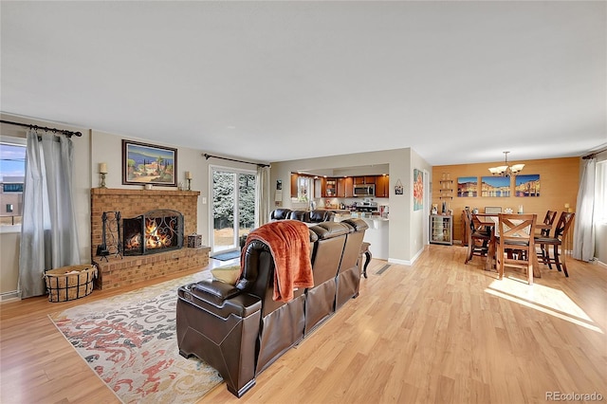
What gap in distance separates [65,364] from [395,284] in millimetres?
3954

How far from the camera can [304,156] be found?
6465 millimetres

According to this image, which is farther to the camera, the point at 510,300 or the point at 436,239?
the point at 436,239

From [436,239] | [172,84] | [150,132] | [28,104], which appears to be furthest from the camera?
[436,239]

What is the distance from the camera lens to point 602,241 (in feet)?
16.9

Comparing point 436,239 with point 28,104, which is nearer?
point 28,104

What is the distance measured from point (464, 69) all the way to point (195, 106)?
107 inches

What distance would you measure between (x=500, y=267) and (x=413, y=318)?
258 cm

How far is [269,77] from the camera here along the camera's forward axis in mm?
2201

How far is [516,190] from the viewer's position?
6836 millimetres

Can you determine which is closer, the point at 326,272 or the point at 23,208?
the point at 326,272

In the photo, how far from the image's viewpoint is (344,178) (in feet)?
27.2

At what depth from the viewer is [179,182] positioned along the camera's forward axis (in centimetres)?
518

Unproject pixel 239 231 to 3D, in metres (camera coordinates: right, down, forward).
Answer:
(-1.70, 0.79, 6.64)

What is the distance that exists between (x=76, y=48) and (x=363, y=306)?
3.72m

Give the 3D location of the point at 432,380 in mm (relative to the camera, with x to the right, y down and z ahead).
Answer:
(982, 1356, 1900)

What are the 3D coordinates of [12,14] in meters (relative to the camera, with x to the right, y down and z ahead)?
(-1.71, -1.10, 1.47)

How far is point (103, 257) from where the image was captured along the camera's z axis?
156 inches

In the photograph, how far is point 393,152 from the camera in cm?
530

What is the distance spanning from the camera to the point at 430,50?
1.79 meters

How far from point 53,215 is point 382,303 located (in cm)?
466

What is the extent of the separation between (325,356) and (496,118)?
3.50m

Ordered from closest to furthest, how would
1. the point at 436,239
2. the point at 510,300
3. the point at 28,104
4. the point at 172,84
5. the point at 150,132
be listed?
the point at 172,84
the point at 28,104
the point at 510,300
the point at 150,132
the point at 436,239
